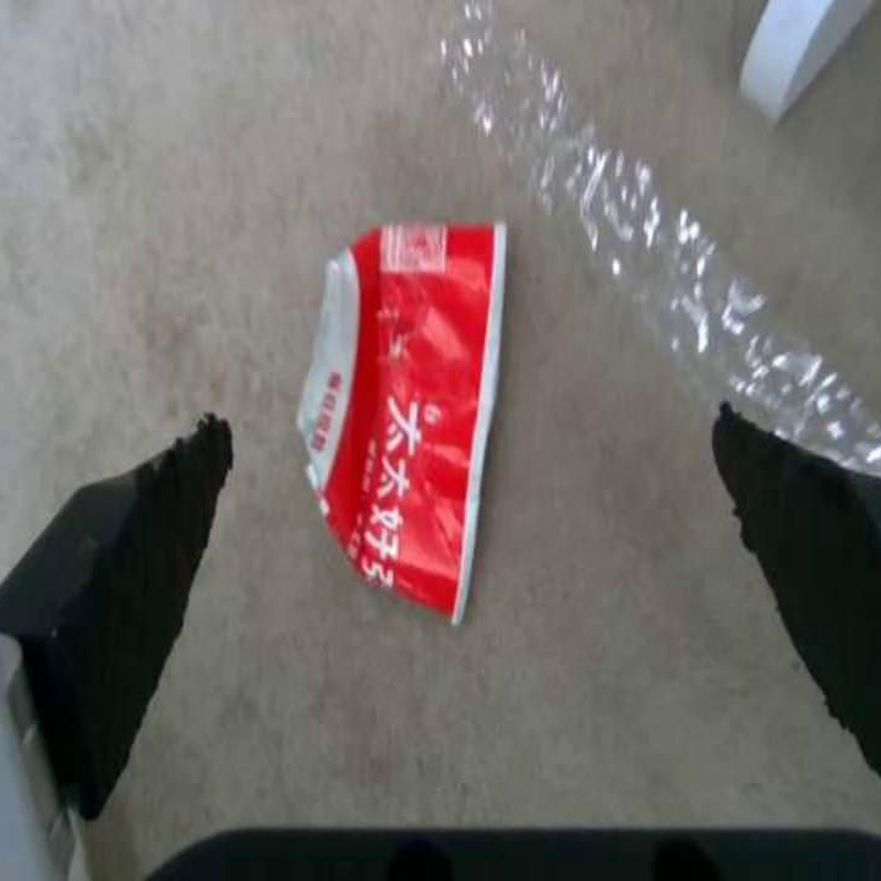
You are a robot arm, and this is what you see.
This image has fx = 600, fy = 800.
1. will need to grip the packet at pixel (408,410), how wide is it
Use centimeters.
Just about 9.5 centimetres.
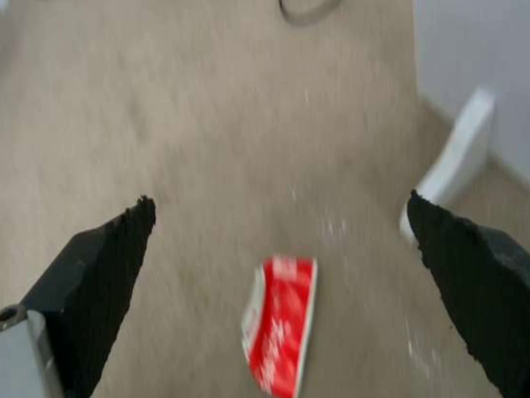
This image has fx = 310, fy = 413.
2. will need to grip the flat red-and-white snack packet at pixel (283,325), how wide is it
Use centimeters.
Just about 10.0 centimetres.
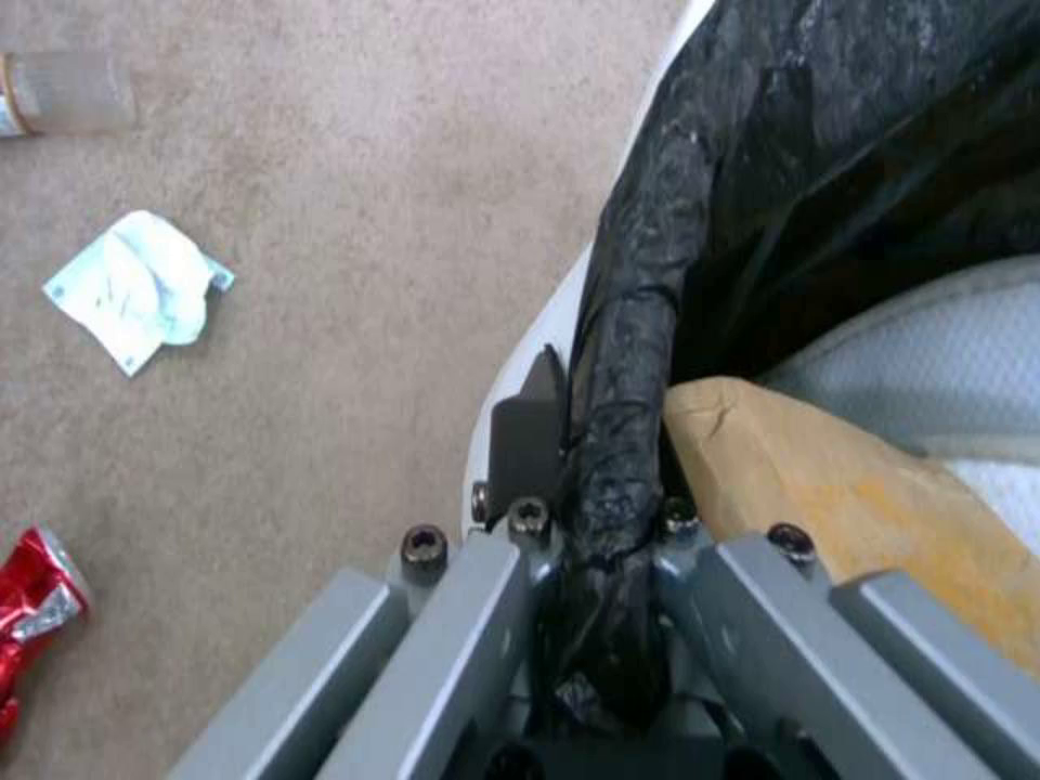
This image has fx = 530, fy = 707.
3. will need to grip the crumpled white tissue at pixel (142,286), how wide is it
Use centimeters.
Just about 11.0 centimetres.
